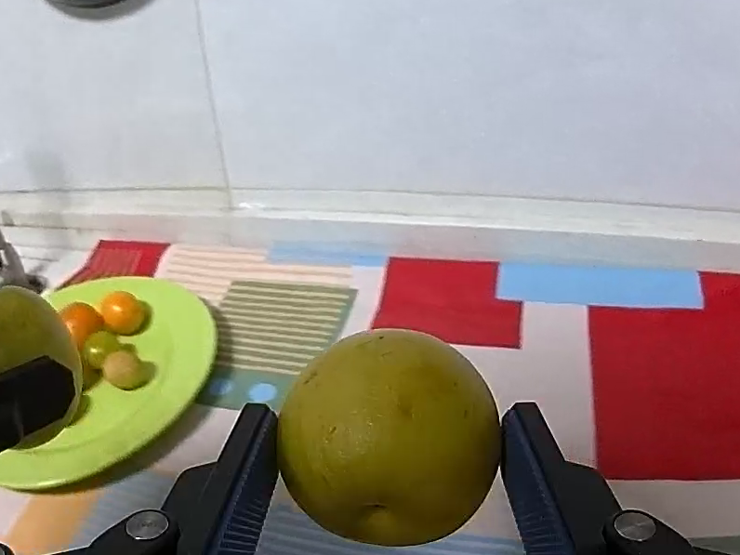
Q: The gripper is over the yellow-green fruit at (389, 425) and must go to the tap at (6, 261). Which way across the image should it move, left or right?
A: left
Q: If the picture were gradually cropped from its right side, which of the yellow-green fruit at (389, 425) or the tap would survive longer?
A: the tap
Q: If this photo were mirrored left to right, would the part of the plate at (120, 420) end up on the right half?
A: yes
